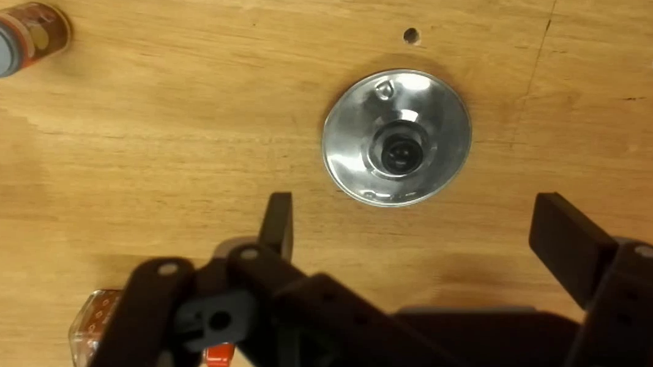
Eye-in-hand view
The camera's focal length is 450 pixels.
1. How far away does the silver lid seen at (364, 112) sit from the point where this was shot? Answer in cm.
27.1 cm
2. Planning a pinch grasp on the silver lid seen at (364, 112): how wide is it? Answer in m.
0.094 m
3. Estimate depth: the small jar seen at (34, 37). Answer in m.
0.217 m
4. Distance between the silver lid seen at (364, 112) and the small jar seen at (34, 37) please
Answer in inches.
6.9 in
